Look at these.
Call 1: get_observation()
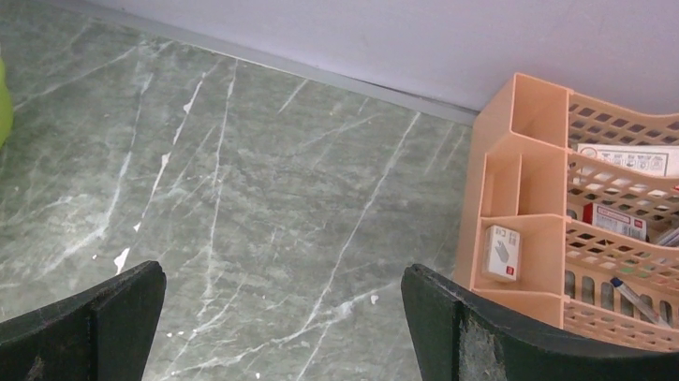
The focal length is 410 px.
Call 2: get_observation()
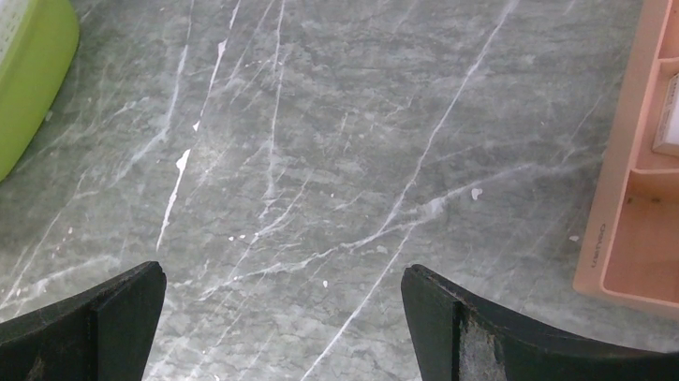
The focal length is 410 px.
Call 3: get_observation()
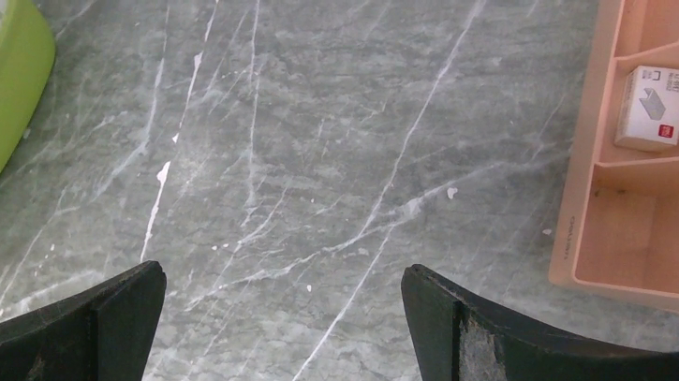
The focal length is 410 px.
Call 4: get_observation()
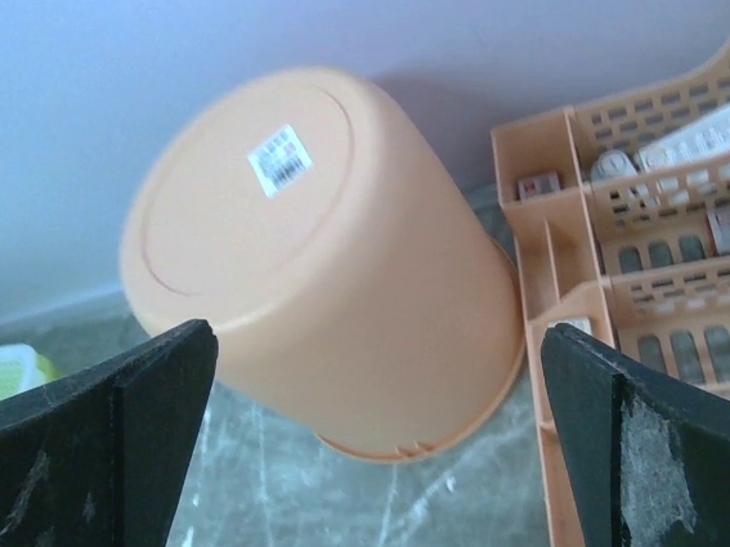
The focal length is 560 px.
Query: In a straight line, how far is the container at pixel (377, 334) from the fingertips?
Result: 16.7 centimetres
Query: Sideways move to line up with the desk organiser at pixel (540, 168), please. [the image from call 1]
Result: right: 27.3 centimetres
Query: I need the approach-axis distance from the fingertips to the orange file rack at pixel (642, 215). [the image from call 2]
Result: 11.0 centimetres
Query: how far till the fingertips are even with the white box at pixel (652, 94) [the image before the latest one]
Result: 16.3 centimetres
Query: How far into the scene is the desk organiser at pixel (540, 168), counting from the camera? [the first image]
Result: 44.4 centimetres
